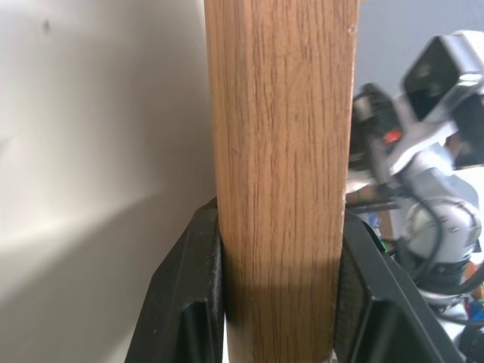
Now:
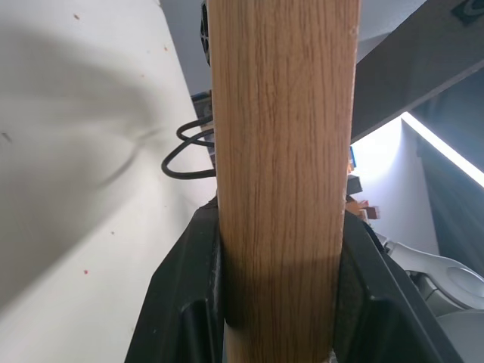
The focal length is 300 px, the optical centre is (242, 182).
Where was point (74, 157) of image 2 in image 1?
hidden
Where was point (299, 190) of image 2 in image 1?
moved
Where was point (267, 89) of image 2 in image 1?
moved
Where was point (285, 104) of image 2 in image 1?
moved
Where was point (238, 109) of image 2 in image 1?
moved
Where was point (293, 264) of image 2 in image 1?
moved
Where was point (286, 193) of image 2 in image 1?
moved
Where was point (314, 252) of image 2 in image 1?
moved
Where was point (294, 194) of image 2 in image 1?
moved
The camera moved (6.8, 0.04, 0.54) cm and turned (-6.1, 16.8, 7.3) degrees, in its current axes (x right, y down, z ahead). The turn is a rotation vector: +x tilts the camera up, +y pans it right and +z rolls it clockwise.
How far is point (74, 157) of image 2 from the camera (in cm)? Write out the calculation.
Match in image 1: hidden, so can't triangulate
Depth ≈ 21.3 cm
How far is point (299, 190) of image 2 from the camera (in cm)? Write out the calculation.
Match in image 1: it moved, so can't triangulate
Depth ≈ 6.5 cm
